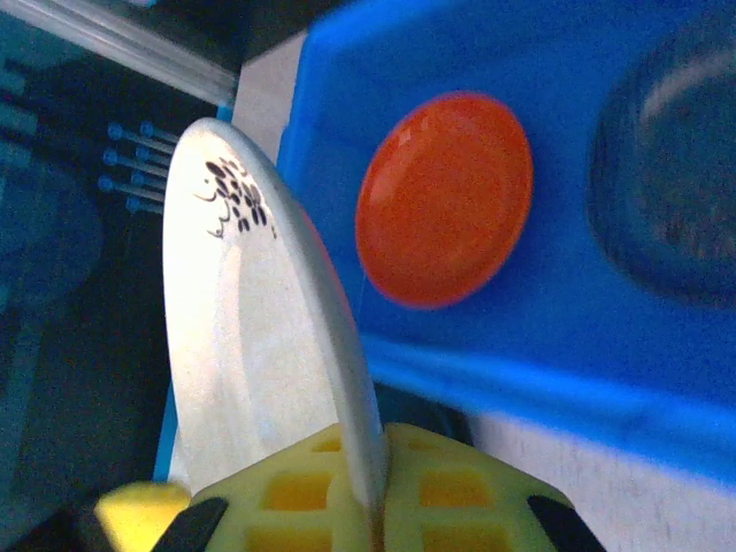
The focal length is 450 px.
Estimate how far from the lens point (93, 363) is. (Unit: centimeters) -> Depth: 62.4 cm.
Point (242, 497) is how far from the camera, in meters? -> 0.063 m from the camera.
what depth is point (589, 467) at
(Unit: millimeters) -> About 247 mm.
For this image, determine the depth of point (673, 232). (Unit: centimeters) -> Around 22.4 cm.
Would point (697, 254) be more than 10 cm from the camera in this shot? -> yes
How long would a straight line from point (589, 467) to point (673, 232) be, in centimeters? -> Best guess: 13.3 cm.
